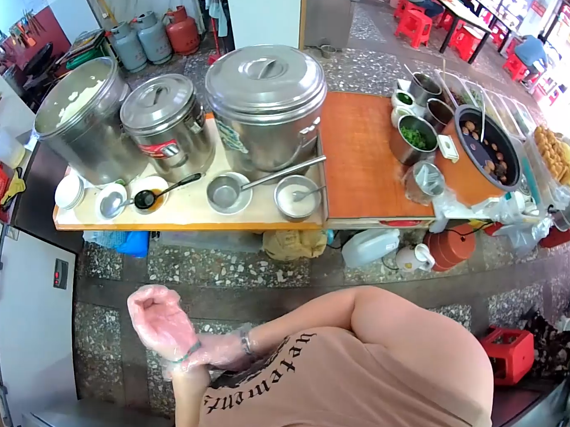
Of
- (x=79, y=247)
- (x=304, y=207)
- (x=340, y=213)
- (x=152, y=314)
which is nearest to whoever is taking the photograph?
(x=152, y=314)

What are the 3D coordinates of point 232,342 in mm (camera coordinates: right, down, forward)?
(-78, 193, 342)

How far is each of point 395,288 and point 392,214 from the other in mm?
797

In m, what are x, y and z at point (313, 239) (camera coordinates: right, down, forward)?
(0.114, 0.103, 1.015)

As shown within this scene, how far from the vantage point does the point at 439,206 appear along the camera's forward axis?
2.630 feet

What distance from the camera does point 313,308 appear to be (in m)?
0.37

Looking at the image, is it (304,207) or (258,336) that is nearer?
(258,336)

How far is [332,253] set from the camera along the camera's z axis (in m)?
1.49

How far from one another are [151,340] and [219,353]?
104mm

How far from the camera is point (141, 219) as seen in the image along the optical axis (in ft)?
3.00

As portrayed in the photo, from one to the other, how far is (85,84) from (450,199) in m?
1.56

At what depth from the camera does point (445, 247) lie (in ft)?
4.43

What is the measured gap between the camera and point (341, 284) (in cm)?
148.2

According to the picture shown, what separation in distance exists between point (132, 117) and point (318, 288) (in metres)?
1.31

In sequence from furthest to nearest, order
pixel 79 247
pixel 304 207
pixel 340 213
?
pixel 79 247, pixel 304 207, pixel 340 213

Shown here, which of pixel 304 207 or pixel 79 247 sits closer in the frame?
pixel 304 207

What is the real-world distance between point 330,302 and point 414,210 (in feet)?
2.11

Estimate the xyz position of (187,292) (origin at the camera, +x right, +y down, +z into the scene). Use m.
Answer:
(-0.583, 0.474, 1.401)

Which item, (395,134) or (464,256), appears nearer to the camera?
(395,134)

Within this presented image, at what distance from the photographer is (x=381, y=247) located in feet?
4.10

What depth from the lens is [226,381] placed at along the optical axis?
1.019 ft

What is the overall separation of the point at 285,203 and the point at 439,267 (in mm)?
1286

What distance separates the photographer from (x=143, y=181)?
98.3 cm
